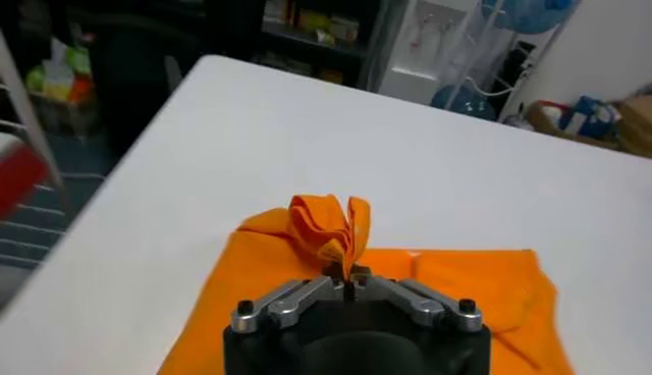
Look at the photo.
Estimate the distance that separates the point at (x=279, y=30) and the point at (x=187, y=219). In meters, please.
1.573

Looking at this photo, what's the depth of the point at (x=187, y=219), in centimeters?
33.8

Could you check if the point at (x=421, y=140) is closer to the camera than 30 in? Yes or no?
yes

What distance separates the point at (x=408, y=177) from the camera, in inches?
18.6

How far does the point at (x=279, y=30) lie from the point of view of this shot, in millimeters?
1669

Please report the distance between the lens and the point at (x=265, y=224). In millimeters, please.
312

